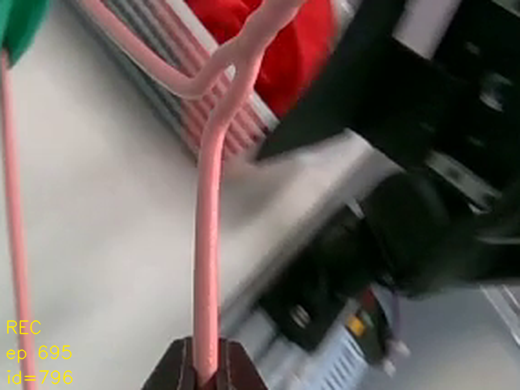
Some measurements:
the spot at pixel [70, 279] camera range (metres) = 0.463
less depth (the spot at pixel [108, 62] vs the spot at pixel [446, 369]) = spot at pixel [108, 62]
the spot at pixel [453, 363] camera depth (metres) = 0.763
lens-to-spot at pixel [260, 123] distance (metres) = 0.544
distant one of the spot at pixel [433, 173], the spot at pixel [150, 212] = spot at pixel [150, 212]
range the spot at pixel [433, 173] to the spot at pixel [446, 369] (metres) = 0.454
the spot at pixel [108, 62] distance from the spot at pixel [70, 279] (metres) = 0.215
